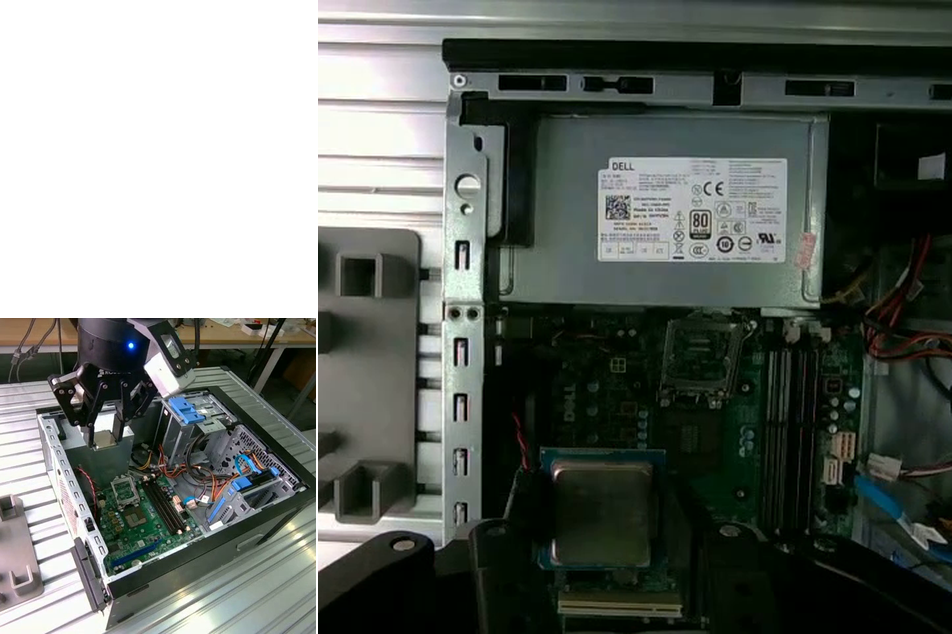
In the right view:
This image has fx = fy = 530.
Query: Ignore everything else; how wide is the grey power-supply box at column 676, row 203? Measure in mm. No need to be exact. Reply in plain English.
Result: Looks like 79 mm.
Query: The grey power-supply box at column 676, row 203, length end to end? Measure in mm. No need to be exact. Reply in plain English.
Result: 119 mm end to end.
Query: From the camera, how far is the grey power-supply box at column 676, row 203? Measure in mm. No need to be exact. Reply in plain English.
Result: The camera is 215 mm from the grey power-supply box at column 676, row 203.
